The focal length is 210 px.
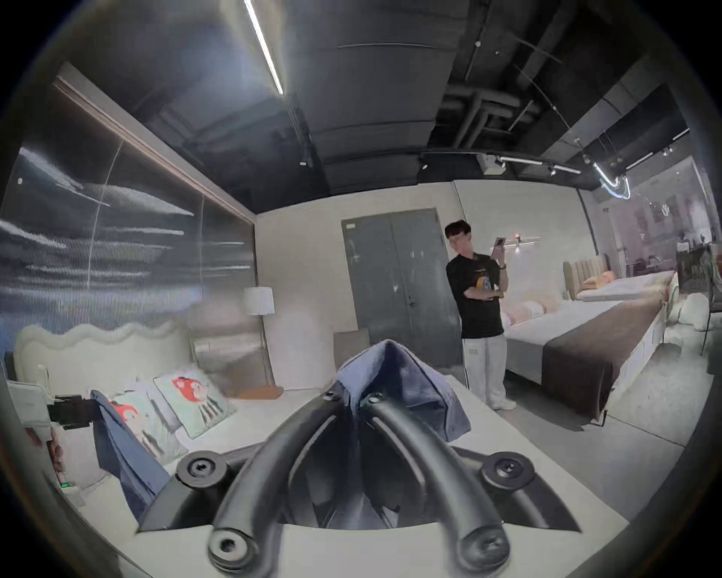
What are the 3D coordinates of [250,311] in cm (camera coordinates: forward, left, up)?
(214.0, 120.8, -22.8)

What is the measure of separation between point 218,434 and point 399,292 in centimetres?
257.4

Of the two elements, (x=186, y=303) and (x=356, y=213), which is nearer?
(x=186, y=303)

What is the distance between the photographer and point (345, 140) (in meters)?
1.924

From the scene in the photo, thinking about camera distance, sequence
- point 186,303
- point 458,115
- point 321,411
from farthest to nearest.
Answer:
point 458,115 > point 186,303 > point 321,411

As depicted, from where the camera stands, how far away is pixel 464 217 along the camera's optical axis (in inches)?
115.43

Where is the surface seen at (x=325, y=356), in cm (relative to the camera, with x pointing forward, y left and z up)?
(285.6, 49.9, -91.6)

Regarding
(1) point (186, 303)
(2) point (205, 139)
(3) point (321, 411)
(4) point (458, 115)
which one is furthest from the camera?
(4) point (458, 115)

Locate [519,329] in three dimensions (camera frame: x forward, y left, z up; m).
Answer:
(1.933, -1.756, -0.436)

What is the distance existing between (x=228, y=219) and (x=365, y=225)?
189.4cm

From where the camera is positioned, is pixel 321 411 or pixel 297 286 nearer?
pixel 321 411

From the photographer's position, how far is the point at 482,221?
2.908m

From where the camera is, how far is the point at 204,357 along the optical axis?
5.100 ft

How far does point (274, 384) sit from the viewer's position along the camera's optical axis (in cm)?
279.8

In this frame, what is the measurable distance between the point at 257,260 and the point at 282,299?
743mm

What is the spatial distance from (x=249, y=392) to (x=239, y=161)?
11.390ft

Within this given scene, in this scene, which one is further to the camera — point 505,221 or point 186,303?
point 505,221

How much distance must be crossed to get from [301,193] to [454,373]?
346.3 cm

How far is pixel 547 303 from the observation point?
7.346 feet

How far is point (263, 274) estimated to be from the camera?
9.785 ft

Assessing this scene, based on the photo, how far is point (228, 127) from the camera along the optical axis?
1851 millimetres

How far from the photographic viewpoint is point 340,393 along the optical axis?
0.096 m

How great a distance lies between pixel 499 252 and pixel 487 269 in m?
0.231
